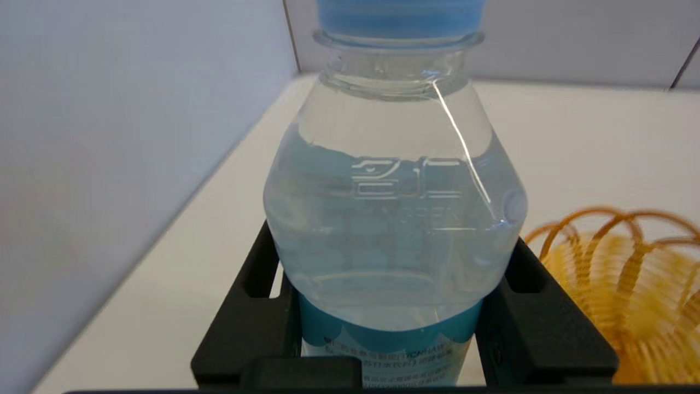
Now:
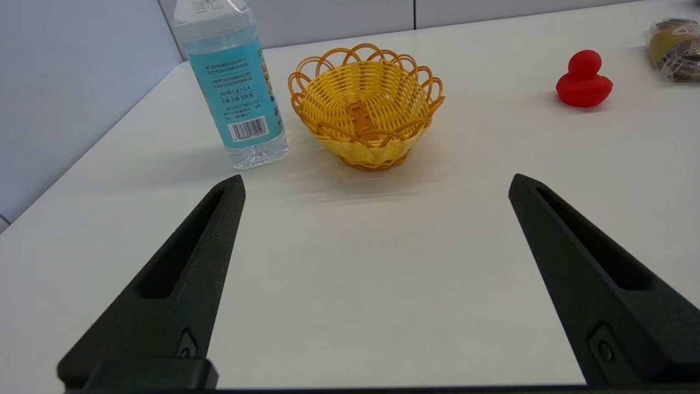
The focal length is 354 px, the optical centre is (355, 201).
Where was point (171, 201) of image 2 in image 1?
out of view
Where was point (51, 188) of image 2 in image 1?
[81, 335]
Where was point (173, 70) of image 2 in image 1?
[285, 90]
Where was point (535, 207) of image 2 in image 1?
on the gripper
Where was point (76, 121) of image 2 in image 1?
[138, 209]
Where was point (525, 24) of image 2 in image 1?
out of view
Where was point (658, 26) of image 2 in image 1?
out of view
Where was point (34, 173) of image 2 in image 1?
[59, 313]
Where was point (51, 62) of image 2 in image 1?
[113, 128]
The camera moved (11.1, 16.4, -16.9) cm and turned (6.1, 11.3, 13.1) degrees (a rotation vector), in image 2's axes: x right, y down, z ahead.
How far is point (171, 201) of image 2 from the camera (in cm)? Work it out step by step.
Match in image 1: out of view, so can't triangulate
Depth by eye ≈ 30.5 cm
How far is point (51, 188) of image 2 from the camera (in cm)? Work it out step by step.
Match in image 1: (81, 335)
Lens distortion: small
With the camera's turn undone = (81, 335) rotated by (-6.1, -11.3, -13.1) degrees = (-20, 499)
Parallax in y = 499 − 188 = 311 px
Pixels from centre = 499 − 201 = 298 px
Depth = (focal length × move down − pixels from centre × move ahead) / parallax = (354 × 16.4 − 298 × (-16.9)) / 311 = (5805.6 − (-5036.2)) / 311 = 10841.8 / 311 = 34.9 cm
